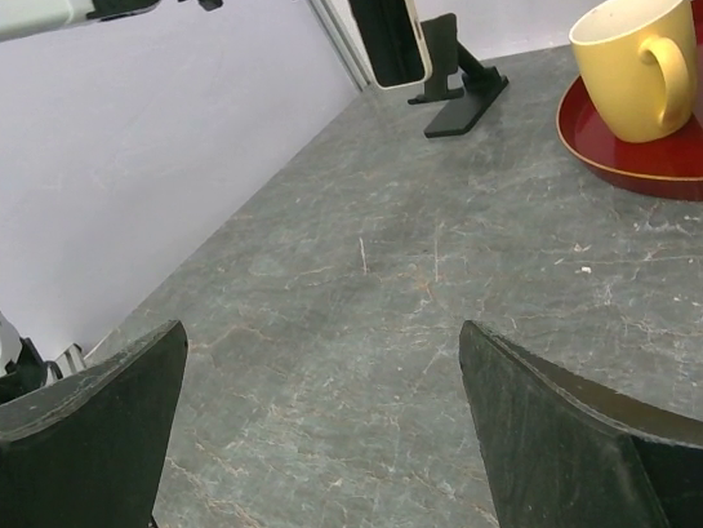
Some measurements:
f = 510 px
Please tell me the depth of point column 659, row 391 as seen from the camera. -> Approximately 28.5 cm
Please tell me the depth of point column 248, row 0 as seen from the camera. -> Approximately 86.1 cm
Please tell me the depth of point column 328, row 444 as seen from the camera. -> Approximately 37.8 cm
Please tell me the depth of point column 154, row 341 as seen from the camera. -> Approximately 12.3 cm
